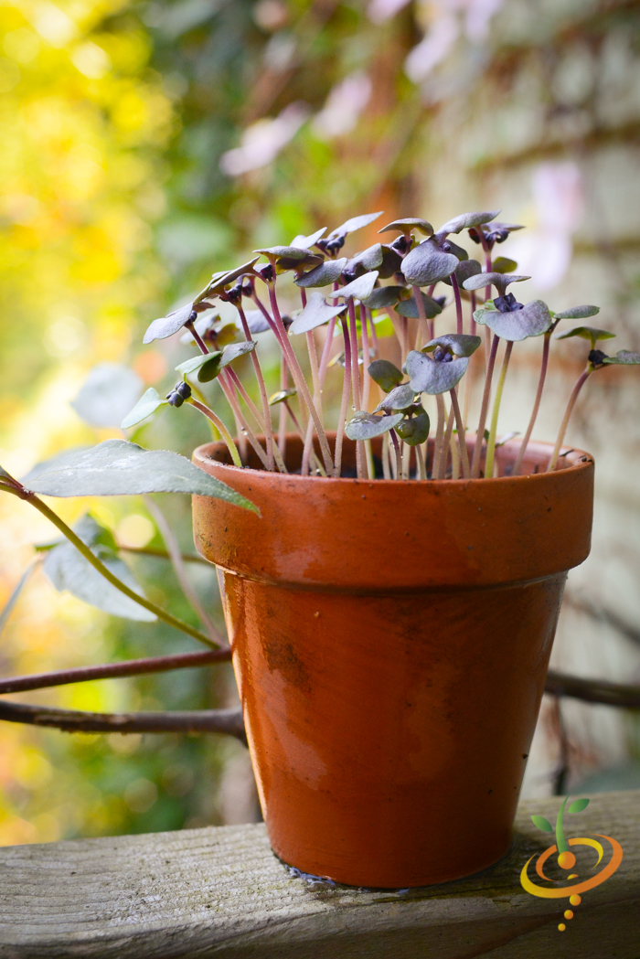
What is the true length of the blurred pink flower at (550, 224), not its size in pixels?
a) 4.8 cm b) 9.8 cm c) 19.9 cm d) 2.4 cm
a)
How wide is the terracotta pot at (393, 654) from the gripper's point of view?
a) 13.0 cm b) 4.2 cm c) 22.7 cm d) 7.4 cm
d)
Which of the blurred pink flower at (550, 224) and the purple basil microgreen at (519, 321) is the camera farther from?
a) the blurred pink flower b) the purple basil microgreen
a)
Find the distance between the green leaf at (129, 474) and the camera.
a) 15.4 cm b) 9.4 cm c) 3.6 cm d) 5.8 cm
a)
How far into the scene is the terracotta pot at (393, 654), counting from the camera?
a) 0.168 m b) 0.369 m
a)
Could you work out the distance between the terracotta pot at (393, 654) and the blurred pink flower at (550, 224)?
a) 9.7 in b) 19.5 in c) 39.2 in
a)
